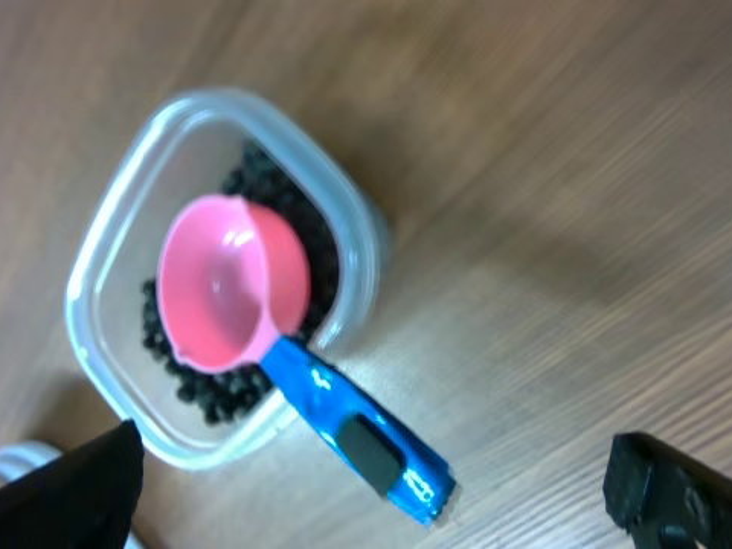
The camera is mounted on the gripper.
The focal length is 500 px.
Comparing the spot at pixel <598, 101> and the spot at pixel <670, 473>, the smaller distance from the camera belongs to the spot at pixel <670, 473>.
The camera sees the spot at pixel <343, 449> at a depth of 161 millimeters.
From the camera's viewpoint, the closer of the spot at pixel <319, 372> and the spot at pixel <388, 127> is the spot at pixel <319, 372>.
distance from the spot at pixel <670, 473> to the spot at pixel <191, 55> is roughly 284 millimeters
